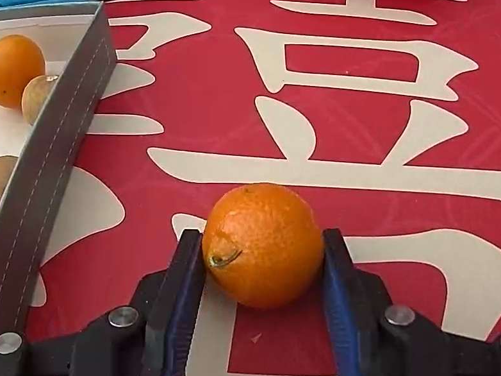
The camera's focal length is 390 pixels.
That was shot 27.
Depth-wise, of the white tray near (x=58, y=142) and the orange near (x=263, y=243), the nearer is the orange.
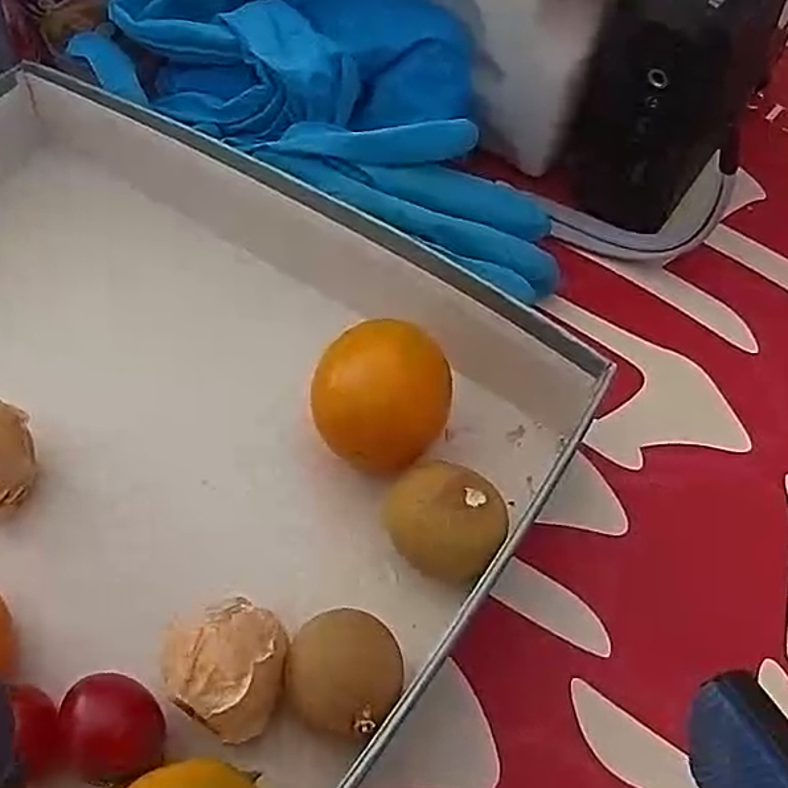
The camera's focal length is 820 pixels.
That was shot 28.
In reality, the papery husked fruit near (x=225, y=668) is 27 mm wide.
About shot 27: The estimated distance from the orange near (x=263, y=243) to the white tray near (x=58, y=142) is 93 mm.
